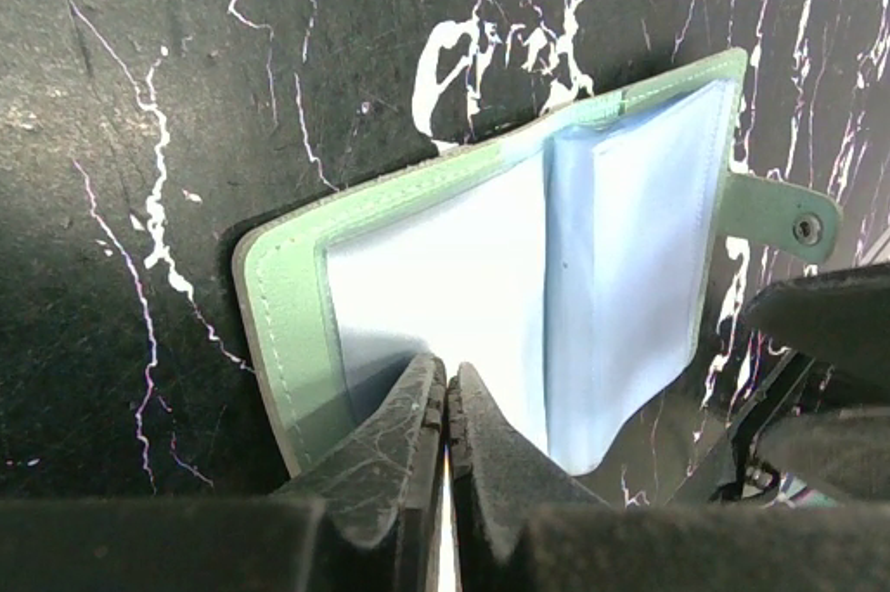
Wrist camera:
> From the fingertips, how far forward (along the gripper axis) is the small grey-green folding card holder at (x=515, y=257)? Report lengths in centimetres. Roughly is fine. Leave out the unit.
3
> In which lateral direction, left or right, does the small grey-green folding card holder at (x=515, y=257) sit relative to the gripper?
right
